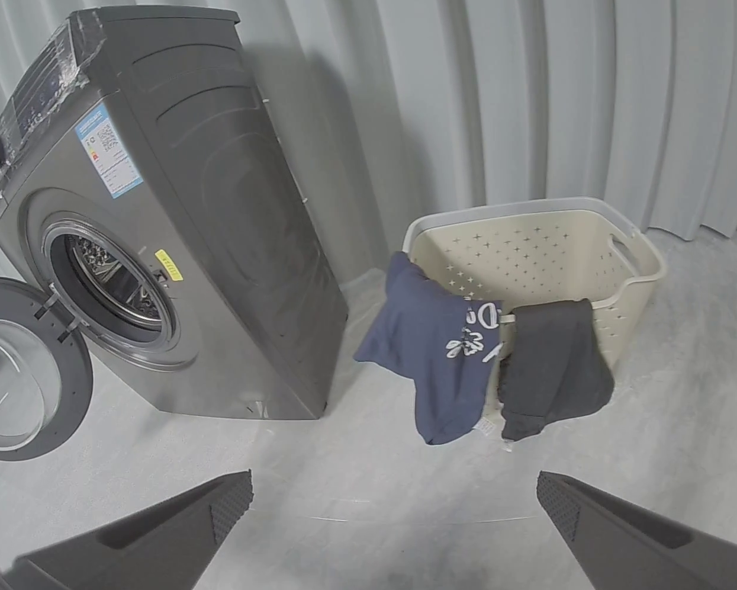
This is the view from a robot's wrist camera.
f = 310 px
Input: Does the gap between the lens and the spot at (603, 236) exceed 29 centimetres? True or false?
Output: true
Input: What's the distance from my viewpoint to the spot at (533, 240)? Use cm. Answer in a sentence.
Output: The spot at (533, 240) appears at a camera distance of 56.1 centimetres.
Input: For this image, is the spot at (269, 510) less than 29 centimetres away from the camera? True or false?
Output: false
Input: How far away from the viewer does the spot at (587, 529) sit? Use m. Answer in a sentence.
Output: In this image, the depth of the spot at (587, 529) is roughly 0.060 metres.
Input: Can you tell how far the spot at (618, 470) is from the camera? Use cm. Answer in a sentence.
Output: The z-distance from the camera to the spot at (618, 470) is 41.2 centimetres.
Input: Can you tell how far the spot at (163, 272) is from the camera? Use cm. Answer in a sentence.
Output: Measured from the camera, the spot at (163, 272) is 43.2 centimetres away.
